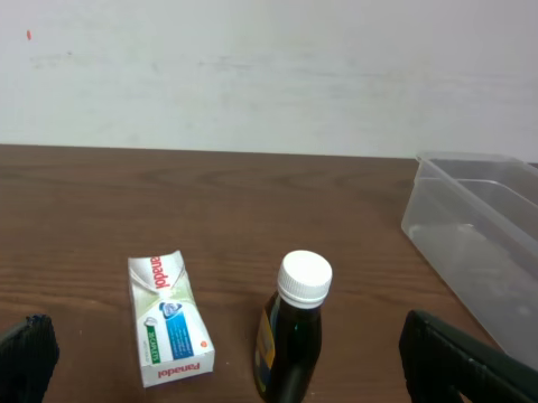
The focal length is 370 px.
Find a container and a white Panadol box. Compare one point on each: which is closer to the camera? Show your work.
Container: pixel (490, 219), depth ≈ 30.9 cm
White Panadol box: pixel (176, 350), depth ≈ 24.8 cm
Compare the depths: 24.8 < 30.9
Closer to the camera: white Panadol box
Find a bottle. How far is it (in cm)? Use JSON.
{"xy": [288, 343], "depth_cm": 21.9}
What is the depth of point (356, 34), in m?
0.537
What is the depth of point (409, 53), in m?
0.558
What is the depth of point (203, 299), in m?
0.333
